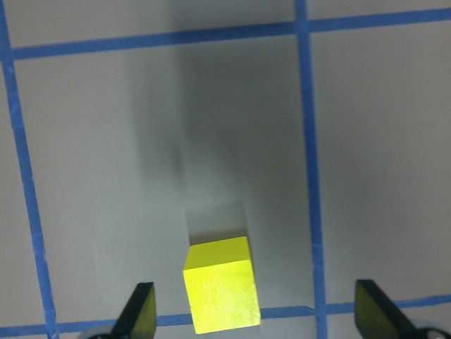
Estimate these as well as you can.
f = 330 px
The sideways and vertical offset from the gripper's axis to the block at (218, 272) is 1.9 cm left and 2.4 cm down.
